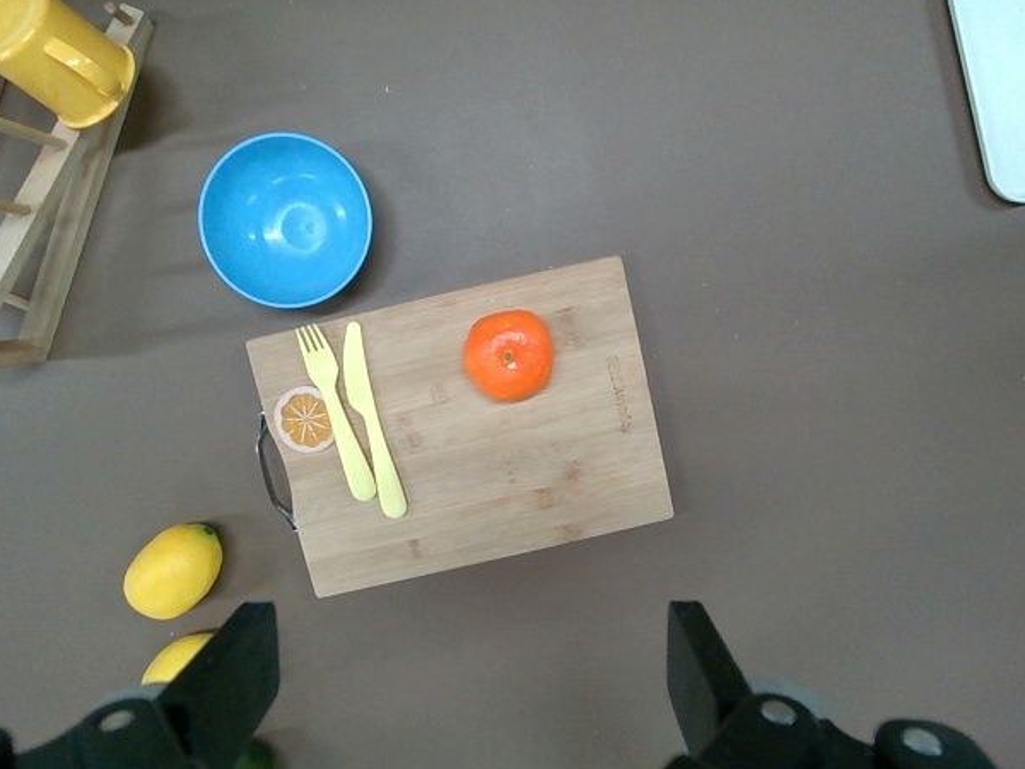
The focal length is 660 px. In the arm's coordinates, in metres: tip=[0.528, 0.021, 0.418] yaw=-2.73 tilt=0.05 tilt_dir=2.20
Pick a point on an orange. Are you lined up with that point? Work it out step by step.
Orange: pixel (508, 346)
Spot straight below the gripper: (498, 381)
Error right in the picture ≈ 0.008 m
Error up in the picture ≈ 0.028 m
Picture right, in the arm's axes = (cos(yaw), sin(yaw)) = (cos(-2.73), sin(-2.73)) = (-0.916, -0.400)
Picture up, in the arm's axes = (-sin(yaw), cos(yaw)) = (0.400, -0.916)
Move = error right × picture right + error up × picture up = 0.008 × (-0.916, -0.400) + 0.028 × (0.400, -0.916) = (0.004, -0.029) m
Target = tip + move = (0.528, 0.021) + (0.004, -0.029) = (0.532, -0.008) m
Distance to move = √(0.004² + (-0.029)²) = 0.029 m
Lined up (within 0.02 m)? 0.029 ≥ 0.02, so no
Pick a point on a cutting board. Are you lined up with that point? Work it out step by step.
Cutting board: pixel (554, 469)
Spot straight below the gripper: (498, 381)
Error right in the picture ≈ 0.046 m
Error up in the picture ≈ -0.087 m
Picture right, in the arm's axes = (cos(yaw), sin(yaw)) = (cos(-2.73), sin(-2.73)) = (-0.916, -0.400)
Picture up, in the arm's axes = (-sin(yaw), cos(yaw)) = (0.400, -0.916)
Move = error right × picture right + error up × picture up = 0.046 × (-0.916, -0.400) + (-0.087) × (0.400, -0.916) = (-0.077, 0.061) m
Target = tip + move = (0.528, 0.021) + (-0.077, 0.061) = (0.451, 0.082) m
Distance to move = √((-0.077)² + 0.061²) = 0.098 m
Lined up (within 0.02 m)? 0.098 ≥ 0.02, so no
